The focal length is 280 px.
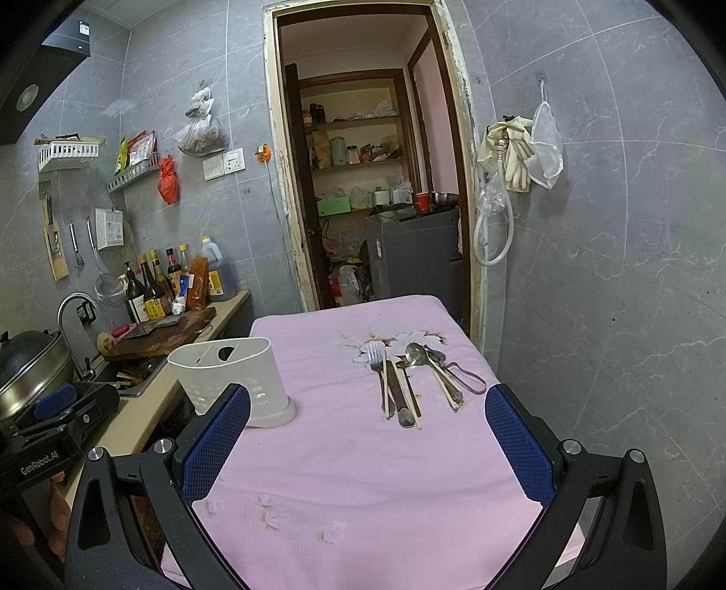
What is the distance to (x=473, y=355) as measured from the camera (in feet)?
1.589

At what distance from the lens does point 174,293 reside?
0.940 meters

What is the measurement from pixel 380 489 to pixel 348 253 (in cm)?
204.8

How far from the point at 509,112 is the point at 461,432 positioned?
103.3 cm

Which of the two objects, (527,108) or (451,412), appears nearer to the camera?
(451,412)

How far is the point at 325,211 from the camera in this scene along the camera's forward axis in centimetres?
203.0

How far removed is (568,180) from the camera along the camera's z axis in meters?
0.572

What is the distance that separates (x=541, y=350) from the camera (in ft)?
2.857

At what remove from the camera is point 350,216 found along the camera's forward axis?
218.0cm

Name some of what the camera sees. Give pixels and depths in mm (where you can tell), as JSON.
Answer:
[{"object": "tiled wall", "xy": [613, 272]}, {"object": "pink cloth table", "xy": [353, 477], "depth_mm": 286}, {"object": "spoon", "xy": [417, 354], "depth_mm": 499}, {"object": "fork", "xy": [375, 359], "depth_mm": 523}, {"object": "white slotted utensil holder", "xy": [232, 379]}]

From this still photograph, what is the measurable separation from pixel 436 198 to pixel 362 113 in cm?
118.8

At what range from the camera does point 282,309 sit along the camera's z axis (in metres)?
1.083

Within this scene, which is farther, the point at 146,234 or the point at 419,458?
the point at 146,234

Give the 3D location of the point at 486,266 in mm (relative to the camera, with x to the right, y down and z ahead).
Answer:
(454, -149, 971)

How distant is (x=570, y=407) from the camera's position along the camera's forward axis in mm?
699

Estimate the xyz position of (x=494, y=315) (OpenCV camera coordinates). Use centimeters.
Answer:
(57.8, 4.1, 115.5)

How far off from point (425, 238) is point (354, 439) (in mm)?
1207

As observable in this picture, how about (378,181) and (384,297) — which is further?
(378,181)
